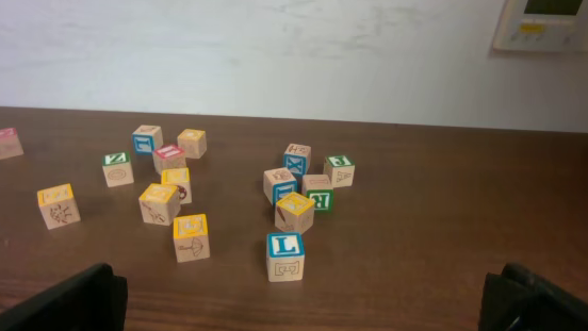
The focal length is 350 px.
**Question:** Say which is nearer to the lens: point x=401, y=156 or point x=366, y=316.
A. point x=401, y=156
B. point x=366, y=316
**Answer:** B.

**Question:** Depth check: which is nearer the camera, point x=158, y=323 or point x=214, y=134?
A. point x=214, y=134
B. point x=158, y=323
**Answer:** B.

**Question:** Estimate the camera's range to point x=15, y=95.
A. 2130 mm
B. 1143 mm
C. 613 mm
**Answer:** C.

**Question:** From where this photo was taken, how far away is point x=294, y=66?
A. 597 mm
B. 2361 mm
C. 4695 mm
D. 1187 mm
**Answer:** A.

